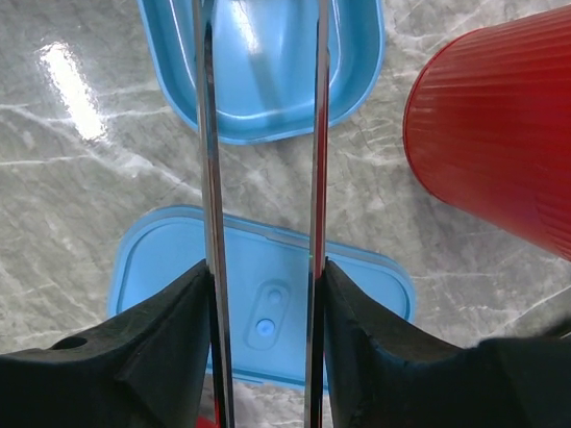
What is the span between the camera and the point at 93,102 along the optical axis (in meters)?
0.214

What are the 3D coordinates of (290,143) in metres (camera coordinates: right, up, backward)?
(0.003, 0.040, -0.234)

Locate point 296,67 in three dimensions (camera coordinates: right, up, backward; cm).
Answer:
(0.6, 7.8, -21.7)

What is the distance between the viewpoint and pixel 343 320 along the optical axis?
0.093 metres

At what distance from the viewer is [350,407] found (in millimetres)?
81

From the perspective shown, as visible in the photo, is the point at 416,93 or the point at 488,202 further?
the point at 416,93

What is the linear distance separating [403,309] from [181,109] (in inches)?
7.11

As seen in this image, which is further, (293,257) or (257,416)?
(257,416)

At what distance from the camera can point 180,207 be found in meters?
0.233

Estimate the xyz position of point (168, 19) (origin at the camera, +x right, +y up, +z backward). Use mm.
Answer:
(-58, 96, -202)

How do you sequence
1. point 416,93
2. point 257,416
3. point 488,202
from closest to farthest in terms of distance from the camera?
point 488,202 < point 416,93 < point 257,416

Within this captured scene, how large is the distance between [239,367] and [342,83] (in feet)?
0.596

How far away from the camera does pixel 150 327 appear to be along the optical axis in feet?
0.281

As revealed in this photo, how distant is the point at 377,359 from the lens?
6.3 centimetres

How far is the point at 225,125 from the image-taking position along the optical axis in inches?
8.51

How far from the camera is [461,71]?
193 mm

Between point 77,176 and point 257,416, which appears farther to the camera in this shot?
point 257,416

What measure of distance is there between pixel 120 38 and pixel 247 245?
0.423ft

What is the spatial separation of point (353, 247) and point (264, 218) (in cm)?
5.8

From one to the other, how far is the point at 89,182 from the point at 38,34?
7.7 centimetres

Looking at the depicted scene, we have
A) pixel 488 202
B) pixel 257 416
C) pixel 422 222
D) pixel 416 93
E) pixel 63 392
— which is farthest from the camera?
pixel 257 416

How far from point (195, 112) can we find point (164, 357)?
15.1 cm

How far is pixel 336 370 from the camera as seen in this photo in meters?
0.102
